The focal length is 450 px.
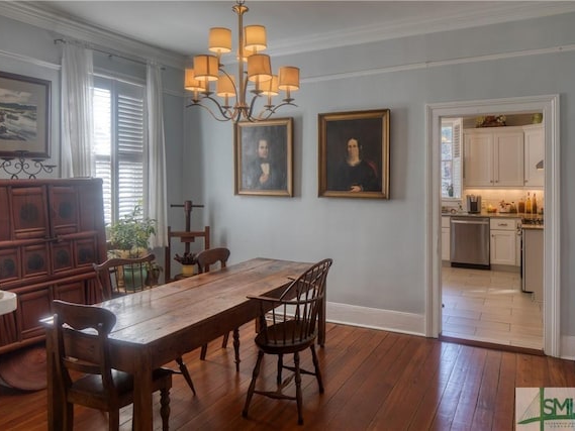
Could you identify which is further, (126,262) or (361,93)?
(361,93)

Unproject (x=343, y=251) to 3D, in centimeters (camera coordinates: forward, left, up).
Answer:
(461, -57, -37)

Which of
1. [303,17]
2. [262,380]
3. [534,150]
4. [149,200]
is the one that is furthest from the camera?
[534,150]

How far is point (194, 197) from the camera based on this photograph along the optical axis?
5.48 m

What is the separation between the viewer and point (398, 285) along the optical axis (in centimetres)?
434

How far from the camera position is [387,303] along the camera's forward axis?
14.4 ft

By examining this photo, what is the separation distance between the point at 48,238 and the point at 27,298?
448mm

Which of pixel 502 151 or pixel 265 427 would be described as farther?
pixel 502 151

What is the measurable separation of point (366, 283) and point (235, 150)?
2061mm

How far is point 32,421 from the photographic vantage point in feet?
9.15

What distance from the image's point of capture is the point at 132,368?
6.85ft

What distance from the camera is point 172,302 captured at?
272cm

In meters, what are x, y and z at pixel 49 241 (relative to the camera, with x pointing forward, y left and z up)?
(3.42, 1.78, -0.20)

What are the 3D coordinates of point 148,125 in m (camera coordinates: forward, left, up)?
(4.91, 1.51, 0.97)

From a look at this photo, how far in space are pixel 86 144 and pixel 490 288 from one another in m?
5.36

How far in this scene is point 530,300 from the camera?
5.56 m

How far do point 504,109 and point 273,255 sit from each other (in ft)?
8.84

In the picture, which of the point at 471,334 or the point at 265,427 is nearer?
the point at 265,427

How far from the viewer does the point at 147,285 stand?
14.5 feet

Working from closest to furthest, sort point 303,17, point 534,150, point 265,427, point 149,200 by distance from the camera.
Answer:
point 265,427, point 303,17, point 149,200, point 534,150

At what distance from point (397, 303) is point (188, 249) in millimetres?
2305

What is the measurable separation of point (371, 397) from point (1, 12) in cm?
405

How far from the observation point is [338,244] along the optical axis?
15.2ft
